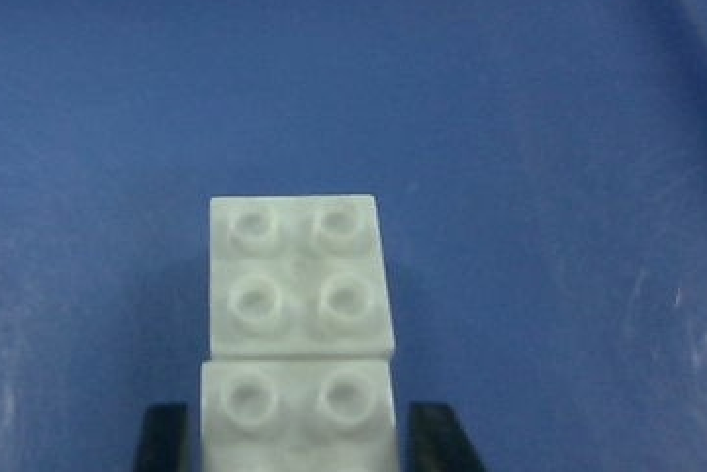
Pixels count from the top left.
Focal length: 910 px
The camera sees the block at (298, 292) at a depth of 161 mm.
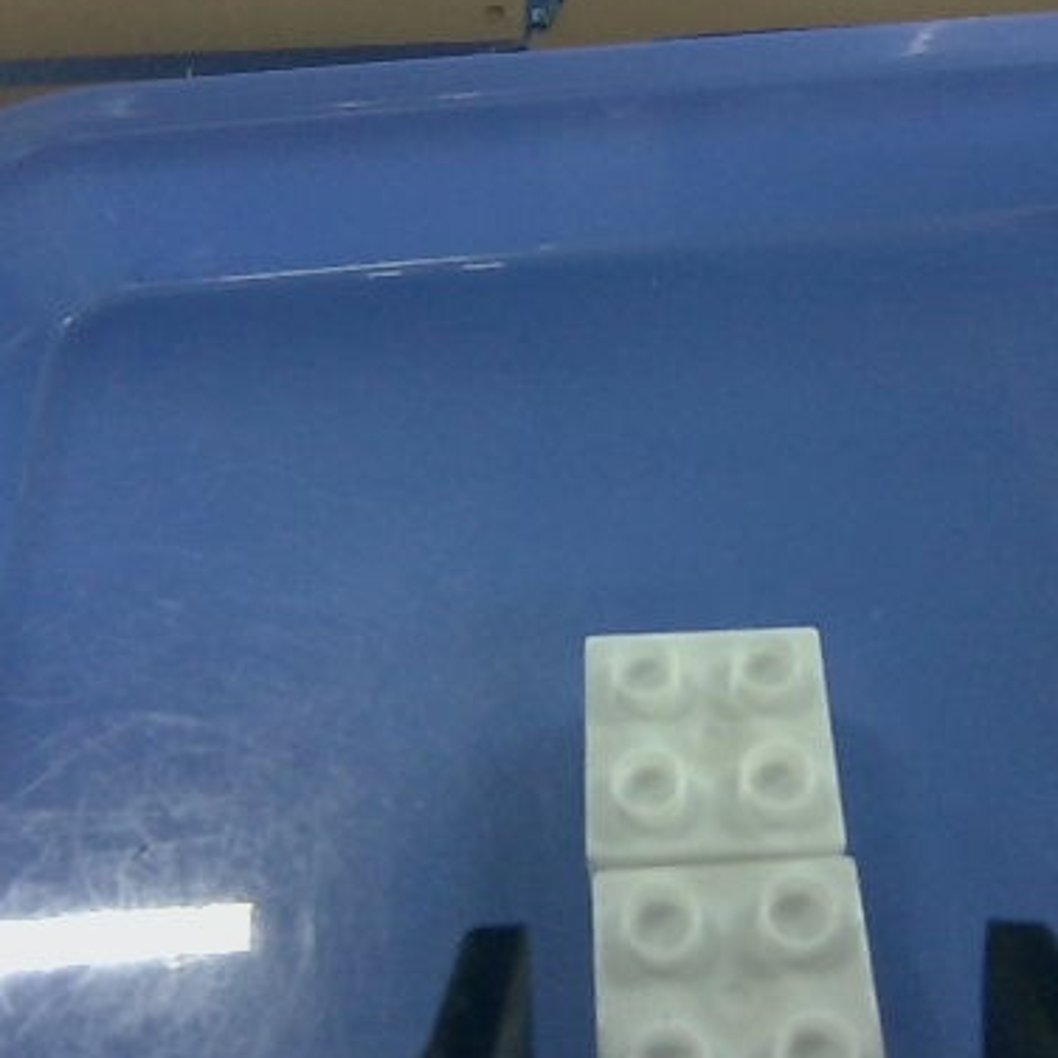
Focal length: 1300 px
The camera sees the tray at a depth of 226 mm.
